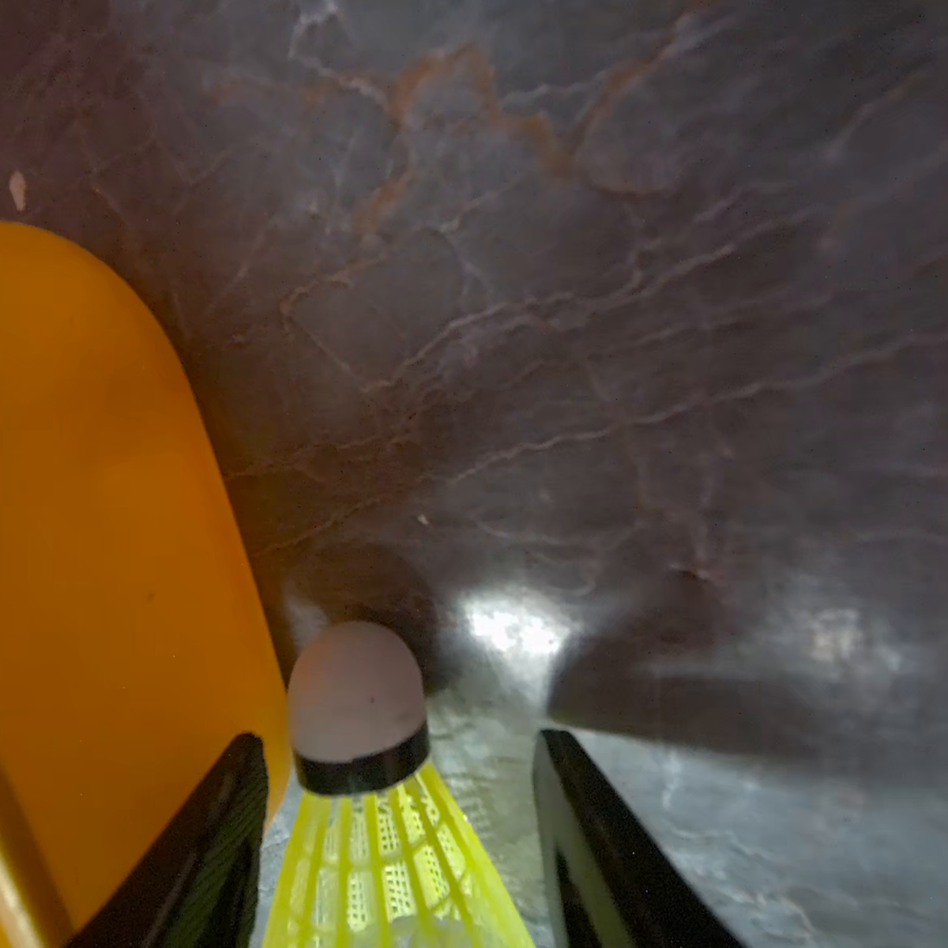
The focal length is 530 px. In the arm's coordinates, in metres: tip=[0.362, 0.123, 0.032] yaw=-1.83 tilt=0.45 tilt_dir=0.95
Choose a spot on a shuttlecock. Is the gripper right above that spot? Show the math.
Shuttlecock: at (359, 723)
Spot straight below the gripper: (400, 767)
Gap right in the image ≈ -0.007 m
Gap up in the image ≈ 0.010 m
Image right, in the arm's axes = (cos(yaw), sin(yaw)) = (cos(-1.83), sin(-1.83)) = (-0.256, -0.967)
Image up, in the arm's axes = (-sin(yaw), cos(yaw)) = (0.967, -0.256)
Move = gap right × image right + gap up × image up = -0.007 × (-0.256, -0.967) + 0.010 × (0.967, -0.256) = (0.011, 0.004) m
Goal = tip + move = (0.362, 0.123) + (0.011, 0.004) = (0.373, 0.127) m
Length of the move = √(0.011² + 0.004²) = 0.012 m
Lined up (within 0.02 m)? 0.012 < 0.02, so yes
